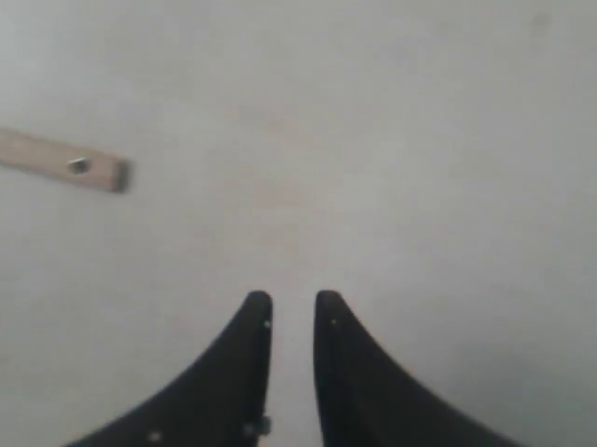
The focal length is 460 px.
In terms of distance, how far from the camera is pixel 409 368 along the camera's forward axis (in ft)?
0.877

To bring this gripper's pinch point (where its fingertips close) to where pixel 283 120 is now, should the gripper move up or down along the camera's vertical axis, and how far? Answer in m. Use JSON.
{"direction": "up", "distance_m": 0.079}

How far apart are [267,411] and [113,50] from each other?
0.704 feet

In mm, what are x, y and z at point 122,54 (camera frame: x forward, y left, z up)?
(245, 92, 80)

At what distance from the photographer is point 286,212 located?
25.8 centimetres

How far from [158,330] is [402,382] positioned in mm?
206

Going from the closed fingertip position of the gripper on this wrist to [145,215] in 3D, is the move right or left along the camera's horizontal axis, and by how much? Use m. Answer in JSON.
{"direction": "left", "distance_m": 0.082}

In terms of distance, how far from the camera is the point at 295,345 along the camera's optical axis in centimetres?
26.2

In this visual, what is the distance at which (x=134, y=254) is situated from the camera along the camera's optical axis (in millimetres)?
251

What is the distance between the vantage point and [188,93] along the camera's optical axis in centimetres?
25.0

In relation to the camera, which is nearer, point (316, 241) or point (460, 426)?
point (460, 426)

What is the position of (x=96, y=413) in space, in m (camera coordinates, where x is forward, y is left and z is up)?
(0.255, 0.110, -0.115)

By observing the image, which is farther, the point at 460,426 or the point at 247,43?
the point at 247,43

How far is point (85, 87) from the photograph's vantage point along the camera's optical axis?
9.62 inches

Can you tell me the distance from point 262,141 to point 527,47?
6.36 inches

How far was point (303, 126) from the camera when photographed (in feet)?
0.841

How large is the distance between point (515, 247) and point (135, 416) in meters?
0.253

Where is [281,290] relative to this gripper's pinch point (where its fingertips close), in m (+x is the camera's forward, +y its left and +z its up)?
(0.139, 0.008, -0.016)

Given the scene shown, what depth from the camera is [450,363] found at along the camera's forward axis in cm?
26.9

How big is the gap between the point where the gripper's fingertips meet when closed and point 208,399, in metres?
0.052

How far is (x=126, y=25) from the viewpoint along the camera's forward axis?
24.5 cm

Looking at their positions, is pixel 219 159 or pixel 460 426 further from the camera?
pixel 219 159

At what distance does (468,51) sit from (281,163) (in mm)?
124

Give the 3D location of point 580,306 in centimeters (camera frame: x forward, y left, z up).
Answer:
(27.4, -16.7, -6.0)

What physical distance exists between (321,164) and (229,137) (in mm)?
53
